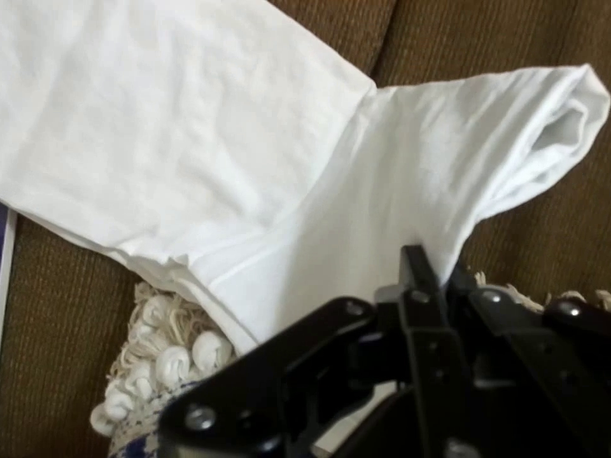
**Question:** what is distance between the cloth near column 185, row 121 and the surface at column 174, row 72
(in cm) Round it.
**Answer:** ~3 cm.

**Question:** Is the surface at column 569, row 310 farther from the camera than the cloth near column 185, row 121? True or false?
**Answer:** False.

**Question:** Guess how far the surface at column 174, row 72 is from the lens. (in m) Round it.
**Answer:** ~0.27 m.

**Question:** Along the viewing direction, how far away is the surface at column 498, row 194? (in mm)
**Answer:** ~155 mm.

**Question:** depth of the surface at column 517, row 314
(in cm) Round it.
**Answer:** ~12 cm.

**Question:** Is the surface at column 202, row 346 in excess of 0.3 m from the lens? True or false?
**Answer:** False.

